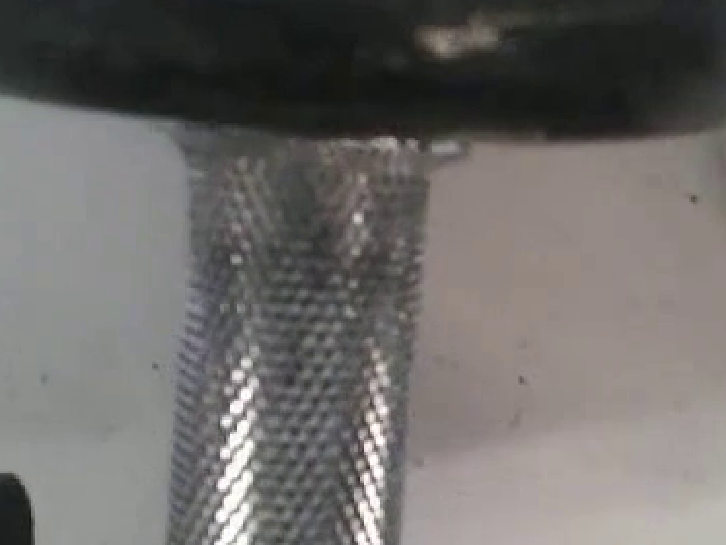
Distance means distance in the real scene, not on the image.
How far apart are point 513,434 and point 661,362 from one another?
0.98 inches

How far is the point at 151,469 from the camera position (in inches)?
6.43

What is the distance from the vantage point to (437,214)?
5.97 inches

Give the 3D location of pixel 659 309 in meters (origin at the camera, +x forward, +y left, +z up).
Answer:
(0.149, -0.044, -0.006)

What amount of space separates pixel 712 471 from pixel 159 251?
0.091 metres

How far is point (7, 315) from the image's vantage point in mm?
163

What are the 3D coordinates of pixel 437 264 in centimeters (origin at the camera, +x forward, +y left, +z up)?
(15.3, -1.1, 0.1)

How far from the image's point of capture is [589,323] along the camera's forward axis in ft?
0.494

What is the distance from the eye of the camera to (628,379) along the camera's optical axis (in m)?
0.151

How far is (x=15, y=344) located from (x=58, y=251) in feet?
0.055

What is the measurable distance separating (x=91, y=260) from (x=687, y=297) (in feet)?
0.299

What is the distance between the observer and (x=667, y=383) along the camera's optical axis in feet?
0.493

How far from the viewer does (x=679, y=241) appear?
0.147m

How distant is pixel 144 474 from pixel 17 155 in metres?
0.054

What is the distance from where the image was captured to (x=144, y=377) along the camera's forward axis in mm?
161

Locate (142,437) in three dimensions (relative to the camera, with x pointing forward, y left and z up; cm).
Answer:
(16.2, 3.5, -2.6)

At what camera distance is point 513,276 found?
0.151m
